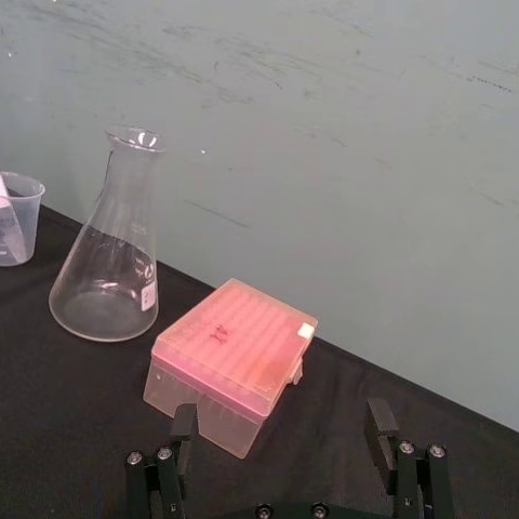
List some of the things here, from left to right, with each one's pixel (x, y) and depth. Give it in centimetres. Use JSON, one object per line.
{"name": "glass Erlenmeyer flask", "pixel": [105, 289], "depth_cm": 31.4}
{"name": "clear plastic container", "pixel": [234, 355], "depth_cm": 27.9}

